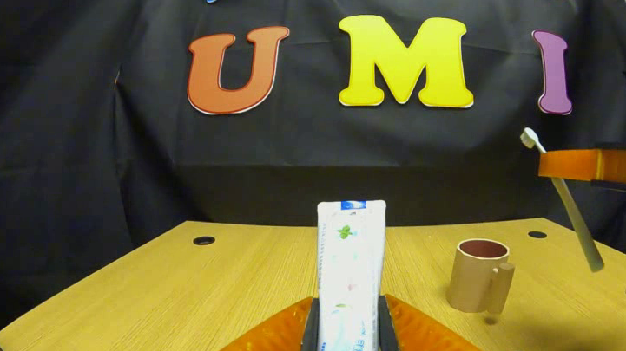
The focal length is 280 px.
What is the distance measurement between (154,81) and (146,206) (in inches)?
15.30

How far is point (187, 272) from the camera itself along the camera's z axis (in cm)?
45.3

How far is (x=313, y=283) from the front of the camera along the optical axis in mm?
426

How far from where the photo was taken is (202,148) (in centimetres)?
68.4

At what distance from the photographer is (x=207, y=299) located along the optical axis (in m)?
0.37

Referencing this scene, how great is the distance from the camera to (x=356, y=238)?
12.7 centimetres

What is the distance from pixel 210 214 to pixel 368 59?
0.62 metres

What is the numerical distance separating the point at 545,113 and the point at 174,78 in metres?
1.05

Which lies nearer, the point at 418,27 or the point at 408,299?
the point at 408,299

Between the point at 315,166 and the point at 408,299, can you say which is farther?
the point at 315,166

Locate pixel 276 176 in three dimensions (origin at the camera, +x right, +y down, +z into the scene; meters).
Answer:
(-0.090, 0.002, 0.680)

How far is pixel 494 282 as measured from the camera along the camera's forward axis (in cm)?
26.5

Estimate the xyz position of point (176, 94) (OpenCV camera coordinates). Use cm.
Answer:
(-37.9, -25.2, 66.8)

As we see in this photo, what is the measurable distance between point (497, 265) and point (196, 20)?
3.173ft

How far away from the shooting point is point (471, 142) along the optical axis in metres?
0.62

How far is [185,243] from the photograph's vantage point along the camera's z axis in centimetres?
58.8
